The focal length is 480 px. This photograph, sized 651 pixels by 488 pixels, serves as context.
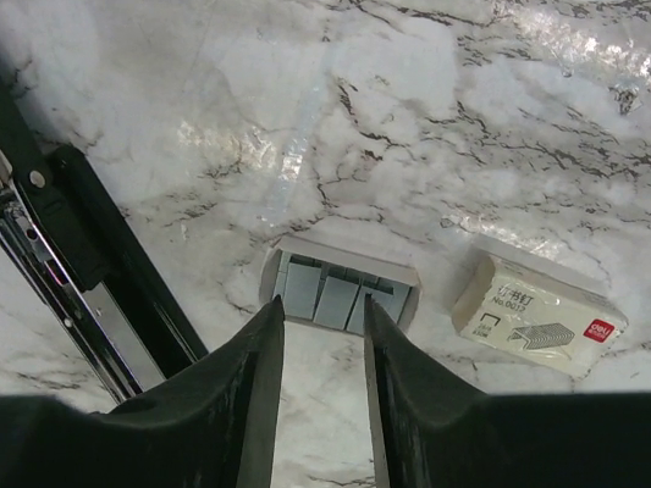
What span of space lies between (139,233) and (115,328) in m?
0.038

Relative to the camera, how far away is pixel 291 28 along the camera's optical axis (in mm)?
154

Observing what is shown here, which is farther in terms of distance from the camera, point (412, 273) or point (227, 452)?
point (412, 273)

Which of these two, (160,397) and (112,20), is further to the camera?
(112,20)

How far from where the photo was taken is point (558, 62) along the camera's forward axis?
0.149 meters

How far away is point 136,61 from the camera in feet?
0.539

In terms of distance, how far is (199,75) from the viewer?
0.538 feet

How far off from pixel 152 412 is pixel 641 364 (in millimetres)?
201

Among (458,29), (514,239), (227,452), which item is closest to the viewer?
(227,452)

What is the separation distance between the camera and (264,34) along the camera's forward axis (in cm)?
15.6

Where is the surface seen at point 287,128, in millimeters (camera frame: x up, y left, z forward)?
(40, 13, 168)

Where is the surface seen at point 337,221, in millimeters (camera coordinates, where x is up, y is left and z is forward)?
(8, -5, 181)

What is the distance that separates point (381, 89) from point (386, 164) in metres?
0.025

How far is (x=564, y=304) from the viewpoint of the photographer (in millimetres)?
167

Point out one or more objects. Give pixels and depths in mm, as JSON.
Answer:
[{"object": "stapler", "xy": [59, 260], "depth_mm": 167}, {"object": "staples", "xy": [337, 297], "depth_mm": 182}, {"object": "cream box", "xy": [541, 317], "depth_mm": 170}]

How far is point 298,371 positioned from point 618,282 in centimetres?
13.6

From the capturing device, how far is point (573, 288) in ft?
0.582

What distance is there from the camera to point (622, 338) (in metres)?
0.189
